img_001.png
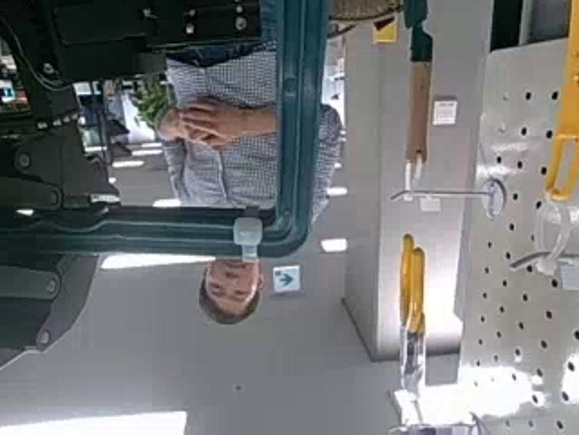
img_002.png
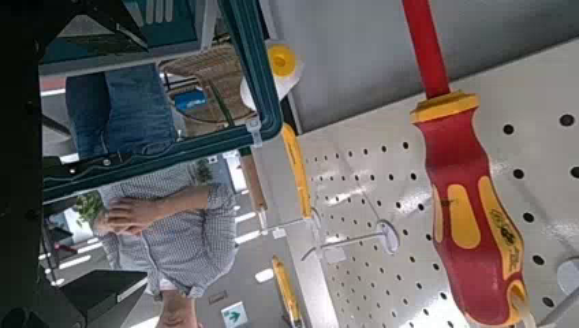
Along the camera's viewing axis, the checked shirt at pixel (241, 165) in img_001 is 94 centimeters out.
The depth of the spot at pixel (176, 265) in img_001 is 377 centimeters.
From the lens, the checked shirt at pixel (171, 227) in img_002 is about 89 centimeters away.
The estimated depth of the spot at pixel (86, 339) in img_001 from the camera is 283 centimeters.
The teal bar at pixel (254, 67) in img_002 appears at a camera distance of 16 centimeters.
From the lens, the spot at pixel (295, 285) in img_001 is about 345 centimeters away.
